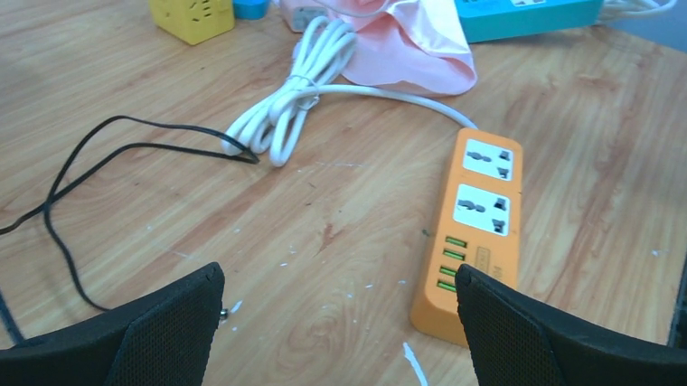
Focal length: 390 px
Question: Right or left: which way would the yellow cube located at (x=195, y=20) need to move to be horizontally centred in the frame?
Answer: Right

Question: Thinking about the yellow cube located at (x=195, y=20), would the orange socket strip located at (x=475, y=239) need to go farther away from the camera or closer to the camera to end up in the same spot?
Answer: Farther

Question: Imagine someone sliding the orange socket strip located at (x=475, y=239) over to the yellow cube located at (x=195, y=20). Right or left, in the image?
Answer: Left

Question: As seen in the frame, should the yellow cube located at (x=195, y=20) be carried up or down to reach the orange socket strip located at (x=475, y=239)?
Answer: Down

